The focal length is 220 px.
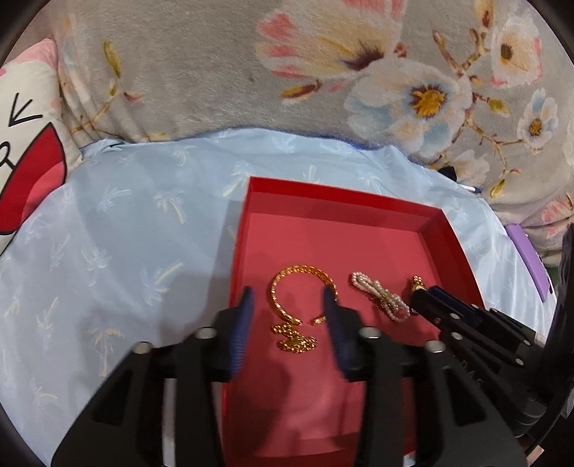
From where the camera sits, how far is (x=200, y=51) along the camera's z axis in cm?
19.8

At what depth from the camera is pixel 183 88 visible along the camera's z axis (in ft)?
0.80

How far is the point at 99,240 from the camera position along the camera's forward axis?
0.564 feet

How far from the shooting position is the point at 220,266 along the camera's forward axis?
7.63 inches

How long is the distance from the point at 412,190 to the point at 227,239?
0.27 meters

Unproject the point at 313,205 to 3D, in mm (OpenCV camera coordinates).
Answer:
(28, -30, 235)

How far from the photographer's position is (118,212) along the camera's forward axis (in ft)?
0.65

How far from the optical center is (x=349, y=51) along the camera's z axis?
0.673 ft

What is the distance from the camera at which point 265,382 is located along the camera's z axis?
138 mm

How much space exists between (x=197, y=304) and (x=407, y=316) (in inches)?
7.60

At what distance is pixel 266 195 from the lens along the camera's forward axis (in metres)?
0.22

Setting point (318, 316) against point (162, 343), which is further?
point (318, 316)

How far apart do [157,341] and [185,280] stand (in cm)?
6.0

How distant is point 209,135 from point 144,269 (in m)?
0.23

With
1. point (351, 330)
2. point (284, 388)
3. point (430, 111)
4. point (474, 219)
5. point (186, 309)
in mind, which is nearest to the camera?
point (351, 330)

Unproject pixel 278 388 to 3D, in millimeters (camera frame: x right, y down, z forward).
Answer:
(-7, 116, 137)

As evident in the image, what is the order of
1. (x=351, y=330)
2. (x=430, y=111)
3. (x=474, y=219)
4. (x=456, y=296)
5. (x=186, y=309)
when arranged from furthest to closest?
(x=474, y=219)
(x=430, y=111)
(x=456, y=296)
(x=186, y=309)
(x=351, y=330)

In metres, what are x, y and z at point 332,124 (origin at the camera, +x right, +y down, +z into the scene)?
(0.072, -0.171, 0.315)

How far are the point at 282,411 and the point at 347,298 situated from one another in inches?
4.58

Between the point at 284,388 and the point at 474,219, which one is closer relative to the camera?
the point at 284,388

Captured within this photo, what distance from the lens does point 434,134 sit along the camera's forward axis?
0.994ft

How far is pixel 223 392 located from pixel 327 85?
1.131 ft

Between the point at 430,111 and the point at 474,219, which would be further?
the point at 474,219
